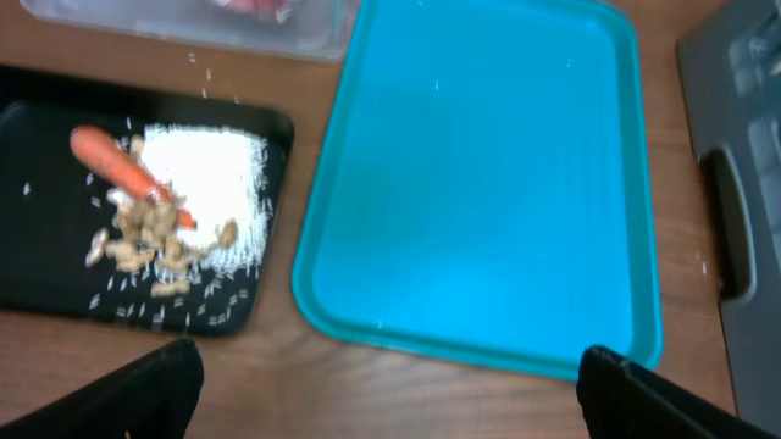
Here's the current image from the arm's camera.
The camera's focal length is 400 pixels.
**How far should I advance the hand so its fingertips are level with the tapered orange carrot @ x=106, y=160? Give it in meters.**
0.225

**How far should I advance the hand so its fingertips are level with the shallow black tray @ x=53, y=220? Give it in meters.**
0.207

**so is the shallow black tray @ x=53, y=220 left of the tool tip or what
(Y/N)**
Y

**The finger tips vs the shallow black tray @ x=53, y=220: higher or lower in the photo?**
lower

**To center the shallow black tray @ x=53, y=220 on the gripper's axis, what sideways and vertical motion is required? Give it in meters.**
left: 0.268 and down: 0.064

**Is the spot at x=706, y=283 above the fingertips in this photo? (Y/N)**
Y

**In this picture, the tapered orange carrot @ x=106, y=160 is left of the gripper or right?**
left

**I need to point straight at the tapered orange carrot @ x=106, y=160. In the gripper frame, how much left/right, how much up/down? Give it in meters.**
left: 0.222 and down: 0.021

